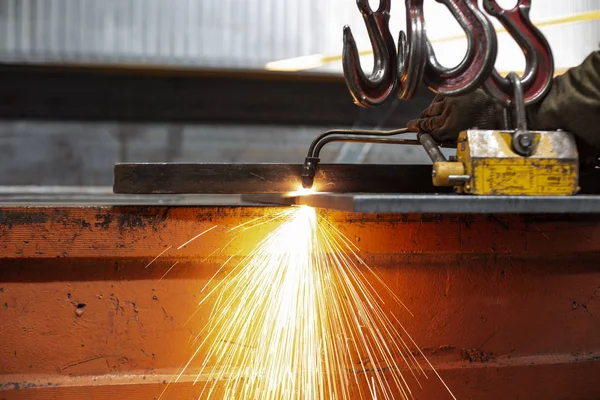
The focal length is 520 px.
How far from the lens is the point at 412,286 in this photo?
5.24 ft

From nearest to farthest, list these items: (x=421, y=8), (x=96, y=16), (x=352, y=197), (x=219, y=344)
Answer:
(x=352, y=197) → (x=421, y=8) → (x=219, y=344) → (x=96, y=16)

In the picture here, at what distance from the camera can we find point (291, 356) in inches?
61.6

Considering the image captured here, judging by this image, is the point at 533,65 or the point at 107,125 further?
the point at 107,125

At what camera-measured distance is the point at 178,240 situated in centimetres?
147

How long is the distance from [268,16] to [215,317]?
91.7 inches

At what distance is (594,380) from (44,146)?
3.26 meters

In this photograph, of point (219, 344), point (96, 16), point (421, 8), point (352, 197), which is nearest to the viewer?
point (352, 197)

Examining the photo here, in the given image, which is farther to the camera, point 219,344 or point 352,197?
point 219,344

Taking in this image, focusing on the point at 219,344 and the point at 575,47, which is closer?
the point at 219,344

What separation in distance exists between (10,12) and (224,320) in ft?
8.69

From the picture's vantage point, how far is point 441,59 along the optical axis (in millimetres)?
3252

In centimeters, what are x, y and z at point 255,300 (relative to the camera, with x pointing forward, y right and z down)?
(156, -13, 30)

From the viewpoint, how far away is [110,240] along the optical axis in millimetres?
1450

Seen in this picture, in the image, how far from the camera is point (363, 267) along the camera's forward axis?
157 centimetres

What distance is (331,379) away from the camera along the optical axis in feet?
5.09

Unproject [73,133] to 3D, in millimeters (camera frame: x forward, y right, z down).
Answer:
(3424, -1486, -436)

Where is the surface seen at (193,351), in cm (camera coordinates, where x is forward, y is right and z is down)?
(152, -31, 44)

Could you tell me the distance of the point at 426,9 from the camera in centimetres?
323

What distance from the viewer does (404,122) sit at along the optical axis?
12.1 feet

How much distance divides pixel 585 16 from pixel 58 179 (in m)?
3.61

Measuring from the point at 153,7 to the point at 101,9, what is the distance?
1.02ft

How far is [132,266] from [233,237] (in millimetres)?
299
